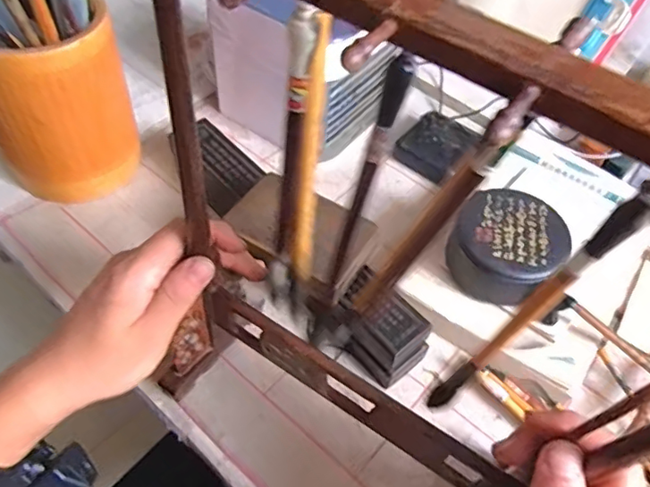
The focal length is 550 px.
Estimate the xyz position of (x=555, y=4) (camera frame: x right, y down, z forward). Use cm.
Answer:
(30.9, -32.0, 73.5)

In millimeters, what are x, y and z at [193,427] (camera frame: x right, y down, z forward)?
(-105, 147, 436)

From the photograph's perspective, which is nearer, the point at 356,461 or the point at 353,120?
the point at 356,461

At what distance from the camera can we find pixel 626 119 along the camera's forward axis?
129mm

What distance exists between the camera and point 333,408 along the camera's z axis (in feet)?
1.482

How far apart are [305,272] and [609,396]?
314 millimetres

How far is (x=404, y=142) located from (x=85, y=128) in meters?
0.340

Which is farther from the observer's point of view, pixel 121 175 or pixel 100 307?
pixel 121 175

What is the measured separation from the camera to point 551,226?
0.487 m

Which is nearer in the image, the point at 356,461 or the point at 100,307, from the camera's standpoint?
the point at 100,307

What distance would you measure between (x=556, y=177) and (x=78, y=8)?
0.492m

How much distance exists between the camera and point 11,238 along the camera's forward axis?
0.559m

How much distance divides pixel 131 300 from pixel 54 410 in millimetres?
86

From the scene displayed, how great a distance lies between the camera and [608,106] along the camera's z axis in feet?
0.427

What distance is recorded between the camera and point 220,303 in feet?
1.269

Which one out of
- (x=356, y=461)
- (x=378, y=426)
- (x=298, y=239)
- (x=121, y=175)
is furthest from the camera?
(x=121, y=175)

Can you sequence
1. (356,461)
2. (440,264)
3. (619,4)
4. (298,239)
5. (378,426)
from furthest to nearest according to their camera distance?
(619,4)
(440,264)
(356,461)
(378,426)
(298,239)

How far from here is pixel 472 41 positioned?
0.467ft

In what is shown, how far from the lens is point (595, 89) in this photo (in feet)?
0.430

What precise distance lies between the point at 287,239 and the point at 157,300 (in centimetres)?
9.2

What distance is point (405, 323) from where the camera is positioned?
1.479 ft

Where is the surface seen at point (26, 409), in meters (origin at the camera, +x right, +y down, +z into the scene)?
(-0.182, 0.102, 0.335)

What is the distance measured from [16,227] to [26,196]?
0.037m
